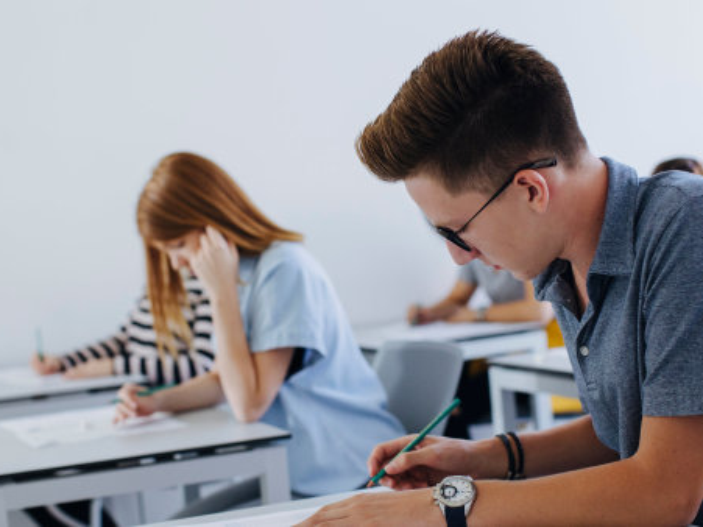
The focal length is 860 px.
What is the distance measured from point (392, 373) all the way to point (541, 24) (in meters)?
2.87

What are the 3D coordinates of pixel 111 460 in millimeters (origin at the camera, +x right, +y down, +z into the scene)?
(-434, 356, 1573)

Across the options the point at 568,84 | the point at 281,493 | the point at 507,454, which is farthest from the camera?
the point at 281,493

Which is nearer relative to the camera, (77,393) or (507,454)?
(507,454)

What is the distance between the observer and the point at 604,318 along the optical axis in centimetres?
103

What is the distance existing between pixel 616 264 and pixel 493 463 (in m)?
0.36

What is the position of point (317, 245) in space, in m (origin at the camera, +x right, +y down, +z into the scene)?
(-0.16, -0.08, 3.95)

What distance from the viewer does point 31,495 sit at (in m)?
1.52

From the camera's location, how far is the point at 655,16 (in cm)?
476

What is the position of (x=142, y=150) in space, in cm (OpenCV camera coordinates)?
(-87, -47, 361)

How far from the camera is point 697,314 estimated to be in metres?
0.86

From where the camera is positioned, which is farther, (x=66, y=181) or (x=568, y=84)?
(x=66, y=181)

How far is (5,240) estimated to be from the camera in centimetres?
341

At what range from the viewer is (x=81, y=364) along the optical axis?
307 cm

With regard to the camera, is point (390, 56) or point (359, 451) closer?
point (359, 451)

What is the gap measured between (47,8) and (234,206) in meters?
1.90

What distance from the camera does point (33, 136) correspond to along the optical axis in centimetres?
346

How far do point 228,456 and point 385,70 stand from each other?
2.79 metres

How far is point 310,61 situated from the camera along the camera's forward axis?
3.96 meters

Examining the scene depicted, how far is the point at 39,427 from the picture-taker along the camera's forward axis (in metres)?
1.99

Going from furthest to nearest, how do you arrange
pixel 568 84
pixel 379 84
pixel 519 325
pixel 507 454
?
pixel 379 84 > pixel 519 325 > pixel 507 454 > pixel 568 84

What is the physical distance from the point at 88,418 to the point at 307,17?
2439mm

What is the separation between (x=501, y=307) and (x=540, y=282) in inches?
92.3
